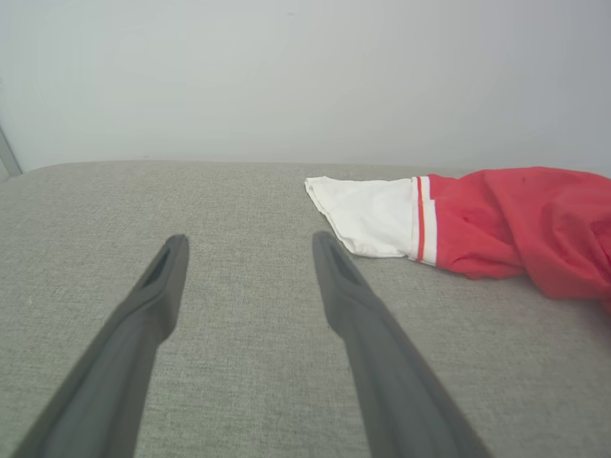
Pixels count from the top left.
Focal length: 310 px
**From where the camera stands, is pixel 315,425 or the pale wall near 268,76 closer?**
pixel 315,425

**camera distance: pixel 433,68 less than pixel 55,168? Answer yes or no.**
no

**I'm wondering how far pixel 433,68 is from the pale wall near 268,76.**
26 cm

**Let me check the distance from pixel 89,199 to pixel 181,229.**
13 cm

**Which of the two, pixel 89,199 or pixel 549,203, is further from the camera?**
pixel 89,199

